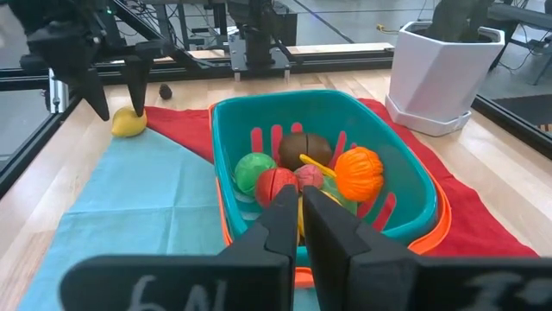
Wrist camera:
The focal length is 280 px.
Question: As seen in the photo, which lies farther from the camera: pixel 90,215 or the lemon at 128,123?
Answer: lemon at 128,123

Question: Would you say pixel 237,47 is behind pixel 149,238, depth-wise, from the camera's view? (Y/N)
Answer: Y.

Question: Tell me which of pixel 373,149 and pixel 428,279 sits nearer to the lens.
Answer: pixel 428,279

